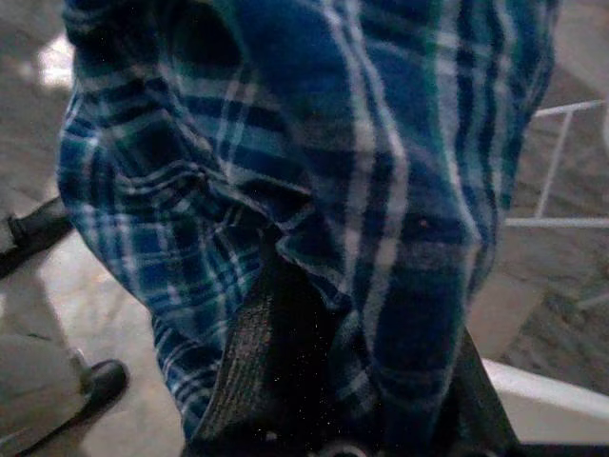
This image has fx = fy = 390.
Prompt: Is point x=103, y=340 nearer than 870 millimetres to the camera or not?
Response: Yes

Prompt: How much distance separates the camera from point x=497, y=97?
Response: About 6.5 centimetres

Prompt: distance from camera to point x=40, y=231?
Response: About 66.8 centimetres

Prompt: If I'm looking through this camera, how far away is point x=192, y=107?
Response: About 7.0 centimetres

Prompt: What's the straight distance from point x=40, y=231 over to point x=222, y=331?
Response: About 71.1 centimetres

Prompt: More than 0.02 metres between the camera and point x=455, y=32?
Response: Yes

